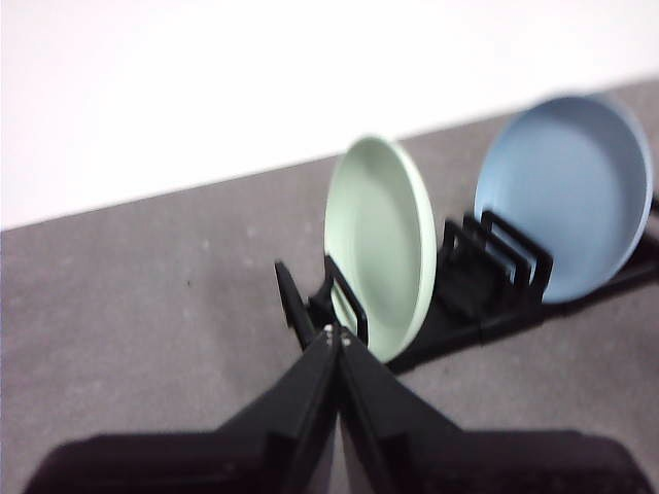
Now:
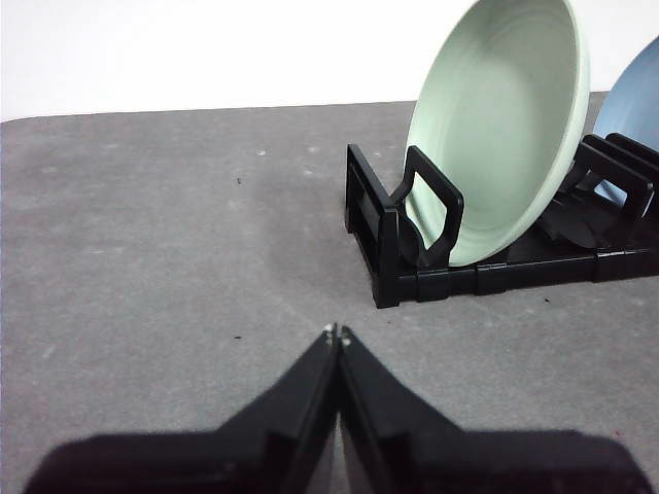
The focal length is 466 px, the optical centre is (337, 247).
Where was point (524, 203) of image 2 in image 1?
[409, 316]
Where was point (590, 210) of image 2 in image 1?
[476, 280]
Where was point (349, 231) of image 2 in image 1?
[289, 326]
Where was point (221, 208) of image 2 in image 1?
[178, 319]
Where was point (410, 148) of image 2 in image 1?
[325, 257]
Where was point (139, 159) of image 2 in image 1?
[96, 272]
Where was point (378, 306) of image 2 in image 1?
hidden
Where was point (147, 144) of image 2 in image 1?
[100, 253]
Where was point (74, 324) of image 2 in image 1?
hidden
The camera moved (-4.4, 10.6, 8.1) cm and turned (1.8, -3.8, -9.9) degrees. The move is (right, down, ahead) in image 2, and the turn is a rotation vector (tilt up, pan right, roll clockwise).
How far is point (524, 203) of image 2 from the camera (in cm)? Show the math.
Same point in image 1: (409, 316)
Lens distortion: small
With the camera's turn undone = (409, 316) rotated by (-1.8, 3.8, 9.9) degrees = (427, 346)
Parallax in y = 346 - 203 = 143 px
Pixels from centre = 346 - 247 = 99 px
Depth = (focal length * move down - pixels from centre * move ahead) / parallax = (466 * 10.6 - 99 * 8.1) / 143 = (4939.6 - 801.9) / 143 = 4137.7 / 143 = 28.9 cm
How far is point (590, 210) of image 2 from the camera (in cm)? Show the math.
Same point in image 1: (476, 280)
Lens distortion: small
With the camera's turn undone = (476, 280) rotated by (-1.8, 3.8, 9.9) degrees = (501, 322)
Parallax in y = 322 - 210 = 112 px
Pixels from centre = 322 - 247 = 75 px
Depth = (focal length * move down - pixels from centre * move ahead) / parallax = (466 * 10.6 - 75 * 8.1) / 112 = (4939.6 - 607.5) / 112 = 4332.1 / 112 = 38.7 cm
